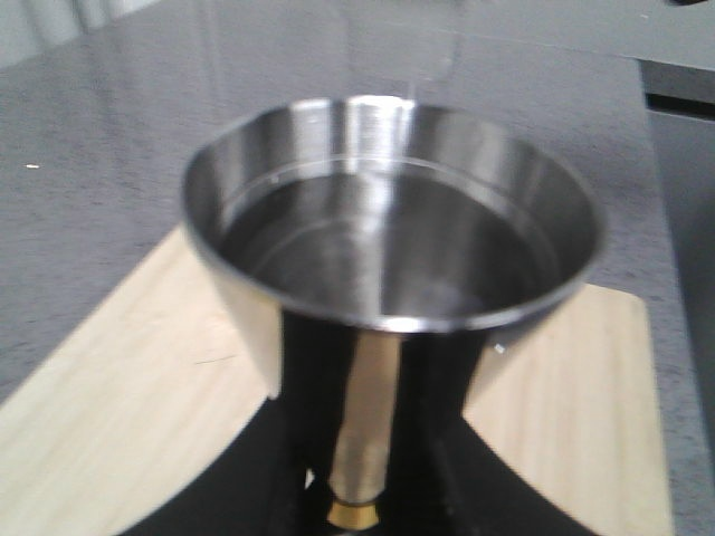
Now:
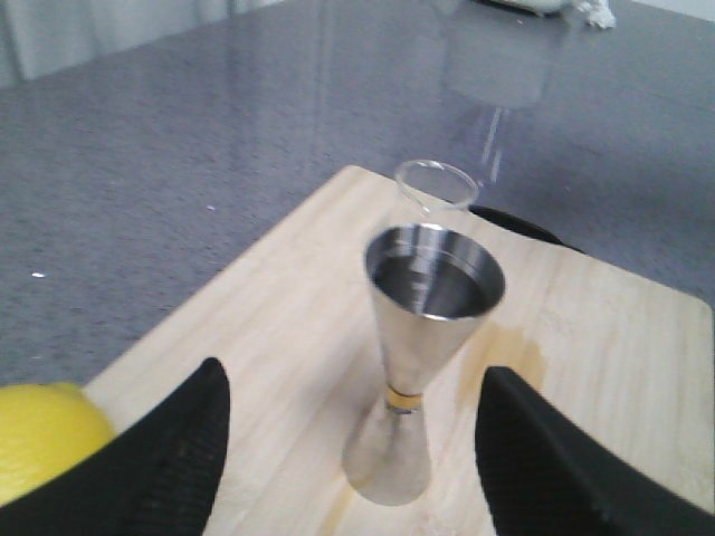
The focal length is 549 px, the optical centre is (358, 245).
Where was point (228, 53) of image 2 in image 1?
[76, 77]
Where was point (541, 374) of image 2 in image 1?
hidden
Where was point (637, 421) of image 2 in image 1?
[567, 490]
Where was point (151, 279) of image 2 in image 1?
out of view
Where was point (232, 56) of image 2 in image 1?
[81, 80]
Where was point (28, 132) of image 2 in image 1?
out of view
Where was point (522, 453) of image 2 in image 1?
on the gripper
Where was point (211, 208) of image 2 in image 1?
[32, 285]
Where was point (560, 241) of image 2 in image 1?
hidden
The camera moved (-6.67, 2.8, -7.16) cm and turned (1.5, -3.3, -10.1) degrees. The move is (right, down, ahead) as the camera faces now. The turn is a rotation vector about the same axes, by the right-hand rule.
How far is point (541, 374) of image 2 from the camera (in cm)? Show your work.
Same point in image 1: hidden, so can't triangulate
Depth by eye: about 30.5 cm
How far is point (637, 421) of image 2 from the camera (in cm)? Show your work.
Same point in image 1: (567, 490)
Lens distortion: small
Corrected for the turn = (567, 490) rotated by (-1.5, 3.3, 10.1) degrees = (557, 550)
Disparity in y = 550 - 421 = 129 px
Pixels from centre = 550 - 245 = 305 px
Depth = (focal length * move down - pixels from centre * move ahead) / disparity = (549 * 2.8 - 305 * (-7.16)) / 129 = (1537.2 - (-2183.8)) / 129 = 3721 / 129 = 28.8 cm
